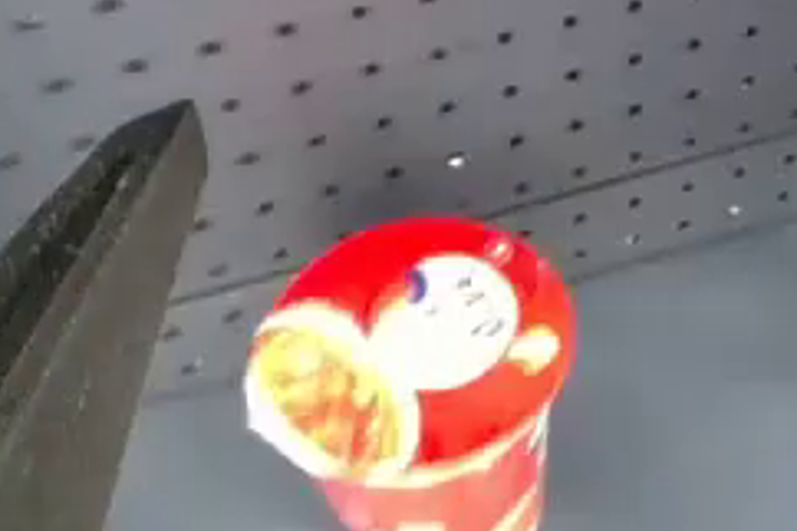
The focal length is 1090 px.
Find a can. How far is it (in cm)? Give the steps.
Pixel: (410, 367)
Opposite edges: (247, 368), (547, 426)
Span in the image = sqrt((547 - 247)**2 + (426 - 368)**2) = 306 px
True span ~ 9.1 cm
Depth = focal length * true span / span in the image = 1090 * 9.1 / 306 = 32.4 cm
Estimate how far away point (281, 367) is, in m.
0.320
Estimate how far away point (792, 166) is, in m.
0.473
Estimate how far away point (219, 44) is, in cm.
34.7
